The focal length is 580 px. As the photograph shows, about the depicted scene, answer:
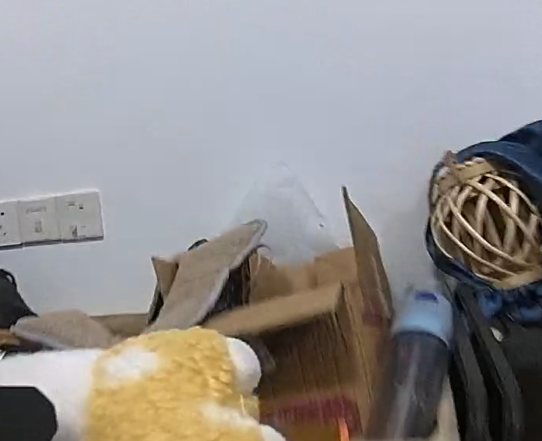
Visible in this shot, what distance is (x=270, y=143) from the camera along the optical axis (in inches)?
38.73

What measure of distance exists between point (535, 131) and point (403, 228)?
0.287 metres

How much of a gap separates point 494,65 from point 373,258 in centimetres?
46.4

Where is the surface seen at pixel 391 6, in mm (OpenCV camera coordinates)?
(211, -373, 938)

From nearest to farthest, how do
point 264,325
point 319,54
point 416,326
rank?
point 264,325 < point 416,326 < point 319,54

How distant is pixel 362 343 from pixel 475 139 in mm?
502

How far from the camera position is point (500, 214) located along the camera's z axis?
79.1 centimetres

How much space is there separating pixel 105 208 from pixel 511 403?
797 mm

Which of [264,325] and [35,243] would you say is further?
[35,243]

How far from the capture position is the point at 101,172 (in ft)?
3.356

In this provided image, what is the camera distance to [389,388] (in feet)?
1.869

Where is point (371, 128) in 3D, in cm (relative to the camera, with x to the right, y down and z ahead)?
(16.9, -15.7, 96.2)

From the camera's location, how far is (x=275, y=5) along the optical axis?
95.9 centimetres

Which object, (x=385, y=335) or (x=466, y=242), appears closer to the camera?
(x=385, y=335)

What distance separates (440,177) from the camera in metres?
0.870

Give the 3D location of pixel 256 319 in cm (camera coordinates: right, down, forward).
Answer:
(-1.4, 9.7, 56.5)

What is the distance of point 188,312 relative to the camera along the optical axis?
0.624 m

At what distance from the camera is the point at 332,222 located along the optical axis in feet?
3.195

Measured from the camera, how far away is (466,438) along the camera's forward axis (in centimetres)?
43.7

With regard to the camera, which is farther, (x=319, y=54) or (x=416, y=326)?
(x=319, y=54)

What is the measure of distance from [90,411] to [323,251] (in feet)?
2.570

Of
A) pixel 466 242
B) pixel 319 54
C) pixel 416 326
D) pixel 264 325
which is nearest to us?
pixel 264 325

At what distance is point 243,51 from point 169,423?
0.916 metres
